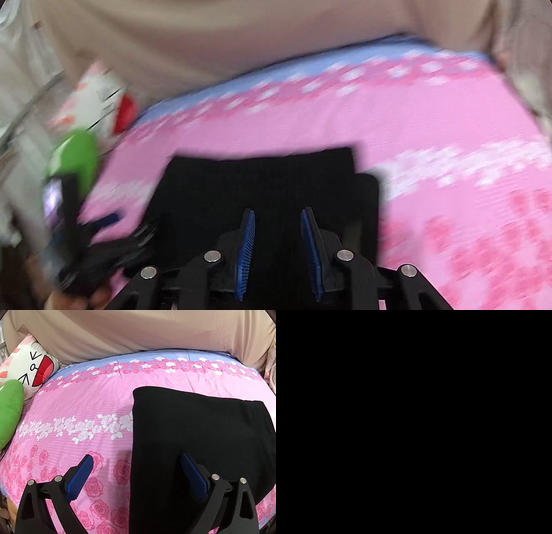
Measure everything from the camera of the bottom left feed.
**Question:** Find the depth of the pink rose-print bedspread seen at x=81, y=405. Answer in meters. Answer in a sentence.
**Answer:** Looking through the camera, the pink rose-print bedspread seen at x=81, y=405 is about 0.276 meters away.

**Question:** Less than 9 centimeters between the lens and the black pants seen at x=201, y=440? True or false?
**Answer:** False.

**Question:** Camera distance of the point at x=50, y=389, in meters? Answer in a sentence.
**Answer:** The distance between the lens and the point at x=50, y=389 is 0.399 meters.

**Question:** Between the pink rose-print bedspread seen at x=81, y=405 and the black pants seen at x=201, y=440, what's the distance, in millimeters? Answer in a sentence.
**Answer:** A straight line from the pink rose-print bedspread seen at x=81, y=405 to the black pants seen at x=201, y=440 would be 283 millimeters long.

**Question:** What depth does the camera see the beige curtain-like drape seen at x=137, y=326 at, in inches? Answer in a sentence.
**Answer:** Along the camera's viewing axis, the beige curtain-like drape seen at x=137, y=326 is 12.3 inches out.

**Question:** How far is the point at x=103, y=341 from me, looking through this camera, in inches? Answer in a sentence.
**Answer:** The estimated depth of the point at x=103, y=341 from the camera is 15.8 inches.

